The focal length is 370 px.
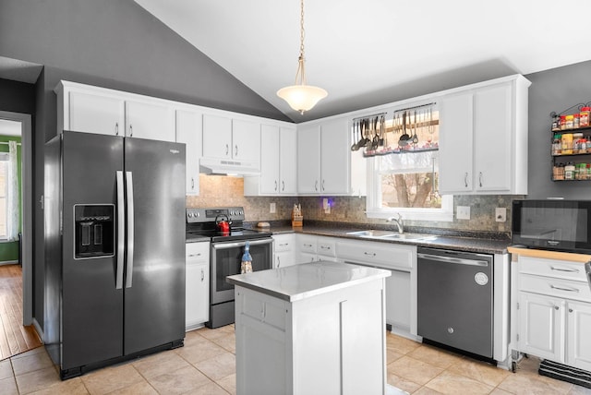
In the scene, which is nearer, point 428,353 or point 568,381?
point 568,381

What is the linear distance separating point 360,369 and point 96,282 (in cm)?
204

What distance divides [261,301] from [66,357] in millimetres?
1825

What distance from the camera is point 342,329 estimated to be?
1.90m

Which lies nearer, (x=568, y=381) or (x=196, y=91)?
(x=568, y=381)

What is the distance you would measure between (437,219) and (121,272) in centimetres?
296

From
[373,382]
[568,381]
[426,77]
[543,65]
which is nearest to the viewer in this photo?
[373,382]

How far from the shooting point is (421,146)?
148 inches

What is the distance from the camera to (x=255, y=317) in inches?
74.1

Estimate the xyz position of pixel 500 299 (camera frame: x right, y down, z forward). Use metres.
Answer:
(1.53, 0.76, 2.78)

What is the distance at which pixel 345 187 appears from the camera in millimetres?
4301

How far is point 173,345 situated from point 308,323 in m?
1.99

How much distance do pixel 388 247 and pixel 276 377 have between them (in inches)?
77.3

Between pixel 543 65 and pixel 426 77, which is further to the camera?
pixel 426 77

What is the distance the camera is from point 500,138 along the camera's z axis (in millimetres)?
3084

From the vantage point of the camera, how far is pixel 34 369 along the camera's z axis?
9.43 feet

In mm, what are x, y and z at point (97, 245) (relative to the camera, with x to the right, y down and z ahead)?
(-1520, 372, 2857)

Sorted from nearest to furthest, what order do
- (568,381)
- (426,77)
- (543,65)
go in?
(568,381)
(543,65)
(426,77)

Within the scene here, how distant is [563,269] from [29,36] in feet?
15.1

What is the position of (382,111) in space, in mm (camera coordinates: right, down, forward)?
(919, -909, 3920)

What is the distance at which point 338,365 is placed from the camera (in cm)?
189

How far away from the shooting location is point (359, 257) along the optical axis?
146 inches

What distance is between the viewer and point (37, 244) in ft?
12.4
